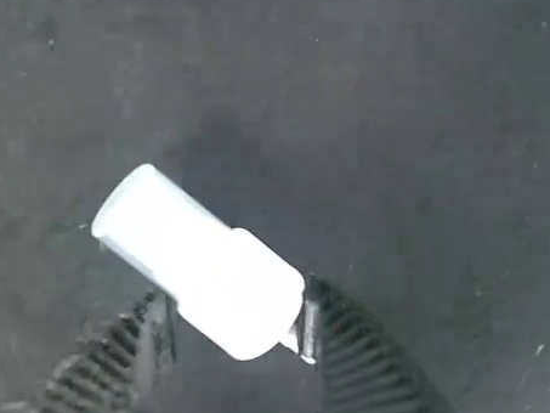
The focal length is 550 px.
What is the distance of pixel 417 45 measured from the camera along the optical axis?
5.34 inches

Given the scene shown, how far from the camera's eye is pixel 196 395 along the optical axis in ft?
0.494

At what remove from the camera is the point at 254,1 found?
0.124 meters

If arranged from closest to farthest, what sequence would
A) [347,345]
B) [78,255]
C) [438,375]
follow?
1. [347,345]
2. [78,255]
3. [438,375]

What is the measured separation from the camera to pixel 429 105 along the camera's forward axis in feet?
0.462

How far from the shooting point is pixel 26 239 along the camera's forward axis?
12.8 centimetres

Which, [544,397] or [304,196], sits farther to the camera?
[544,397]

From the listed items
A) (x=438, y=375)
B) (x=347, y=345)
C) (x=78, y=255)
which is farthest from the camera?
(x=438, y=375)

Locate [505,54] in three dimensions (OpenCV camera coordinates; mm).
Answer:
(56, -37, 141)

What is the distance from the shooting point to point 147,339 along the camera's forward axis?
0.108 m

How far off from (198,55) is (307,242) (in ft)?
0.178

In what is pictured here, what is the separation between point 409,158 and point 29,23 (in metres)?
0.094

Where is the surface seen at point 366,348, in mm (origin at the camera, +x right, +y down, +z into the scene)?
(17, 27, 105)

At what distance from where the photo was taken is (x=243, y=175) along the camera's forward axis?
135 mm

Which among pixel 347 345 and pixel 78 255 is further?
pixel 78 255

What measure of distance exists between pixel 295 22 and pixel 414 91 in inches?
1.35

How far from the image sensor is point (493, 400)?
174 millimetres

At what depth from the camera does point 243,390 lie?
154mm

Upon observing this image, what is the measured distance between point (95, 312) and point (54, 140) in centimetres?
4.5

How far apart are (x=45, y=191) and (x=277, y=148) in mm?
56

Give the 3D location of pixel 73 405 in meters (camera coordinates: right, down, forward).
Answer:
(-0.034, 0.033, 0.090)
